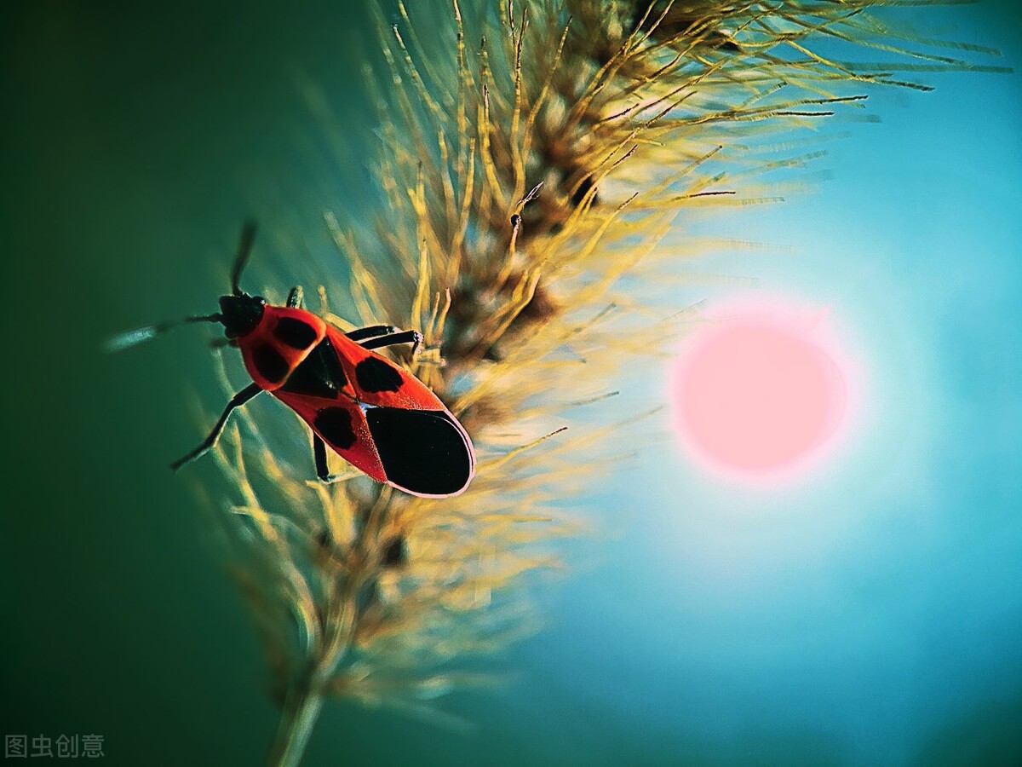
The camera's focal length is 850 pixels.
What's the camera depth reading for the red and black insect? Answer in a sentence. The red and black insect appears at a camera distance of 34 millimeters.
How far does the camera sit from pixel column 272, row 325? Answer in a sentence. The picture puts pixel column 272, row 325 at a depth of 34 millimeters.
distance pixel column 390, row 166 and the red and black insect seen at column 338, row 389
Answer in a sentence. The Euclidean distance from pixel column 390, row 166 to the red and black insect seen at column 338, row 389 measures 11 millimeters.
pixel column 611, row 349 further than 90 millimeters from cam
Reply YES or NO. NO
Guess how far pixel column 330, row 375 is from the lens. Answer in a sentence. Pixel column 330, row 375 has a depth from the camera of 34 millimeters.
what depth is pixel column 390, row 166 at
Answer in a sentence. In camera coordinates, pixel column 390, row 166 has a depth of 39 millimeters.
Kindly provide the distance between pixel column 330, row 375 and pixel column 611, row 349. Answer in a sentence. Pixel column 330, row 375 and pixel column 611, row 349 are 14 millimeters apart.
